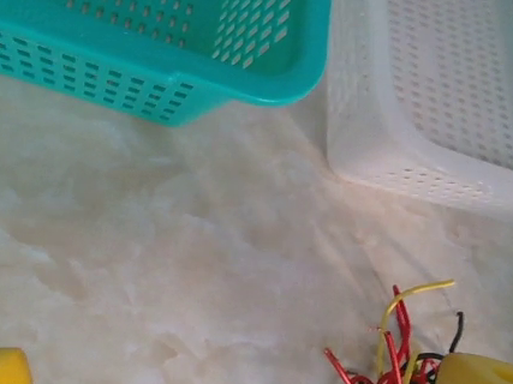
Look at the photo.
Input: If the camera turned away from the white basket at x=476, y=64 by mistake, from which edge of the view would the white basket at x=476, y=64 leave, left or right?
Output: right
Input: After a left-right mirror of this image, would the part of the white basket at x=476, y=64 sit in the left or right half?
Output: left
